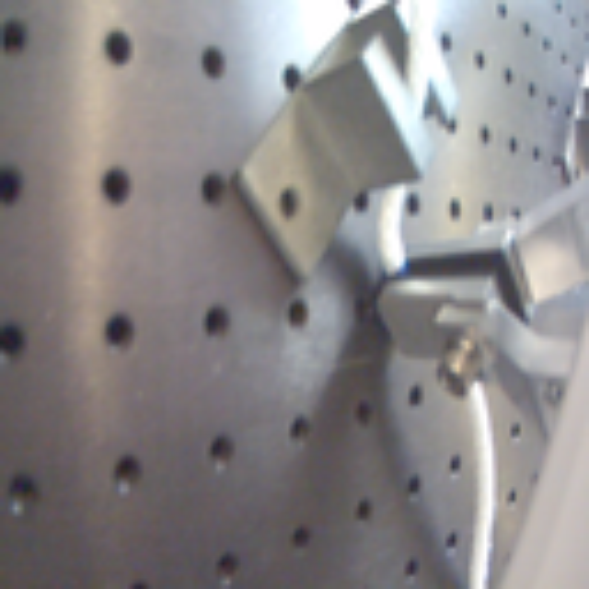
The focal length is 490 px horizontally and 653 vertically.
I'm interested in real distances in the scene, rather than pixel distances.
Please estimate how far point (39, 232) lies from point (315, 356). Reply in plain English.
Just about 7.8 centimetres.

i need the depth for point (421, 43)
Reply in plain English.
Close to 11.7 centimetres.

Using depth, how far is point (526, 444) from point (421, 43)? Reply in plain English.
Best guess: 16.7 centimetres.

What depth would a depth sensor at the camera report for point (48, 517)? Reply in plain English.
The camera is 9.2 centimetres from point (48, 517).

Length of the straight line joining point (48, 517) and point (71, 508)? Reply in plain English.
Straight line: 0.6 centimetres.

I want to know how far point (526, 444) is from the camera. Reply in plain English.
It's roughly 21.8 centimetres from the lens.

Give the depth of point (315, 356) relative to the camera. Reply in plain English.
Its depth is about 13.6 centimetres.

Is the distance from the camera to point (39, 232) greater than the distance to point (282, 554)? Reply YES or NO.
NO.

